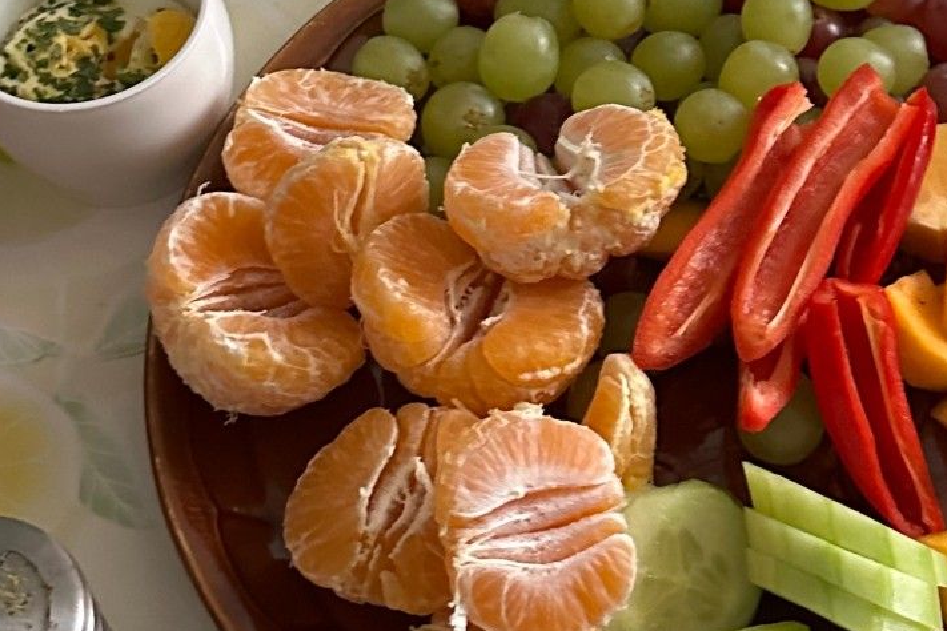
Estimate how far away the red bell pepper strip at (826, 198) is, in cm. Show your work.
Opposite edges: (880, 78), (734, 344)
Actual size ≈ 11.8 cm
Apparent size = √((880 − 734)² + (344 − 78)²) = 303 px
Focal length ≈ 1850 px
Distance = focal length × actual size ÷ apparent size = 1850 × 11.8 ÷ 303 = 72.0 cm
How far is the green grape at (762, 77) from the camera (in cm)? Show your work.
Opposite edges: (724, 92), (786, 49)
Actual size ≈ 3.2 cm
Apparent size = √((786 − 724)² + (92 − 49)²) = 75 px
Distance = focal length × actual size ÷ apparent size = 1850 × 3.2 ÷ 75 = 78.9 cm
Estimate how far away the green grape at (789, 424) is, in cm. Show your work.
Opposite edges: (747, 457), (815, 395)
Actual size ≈ 3.4 cm
Apparent size = √((815 − 747)² + (457 − 395)²) = 92 px
Distance = focal length × actual size ÷ apparent size = 1850 × 3.4 ÷ 92 = 68.4 cm
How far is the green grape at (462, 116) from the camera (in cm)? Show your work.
Opposite edges: (423, 150), (500, 103)
Actual size ≈ 3.7 cm
Apparent size = √((500 − 423)² + (150 − 103)²) = 90 px
Distance = focal length × actual size ÷ apparent size = 1850 × 3.7 ÷ 90 = 76.1 cm
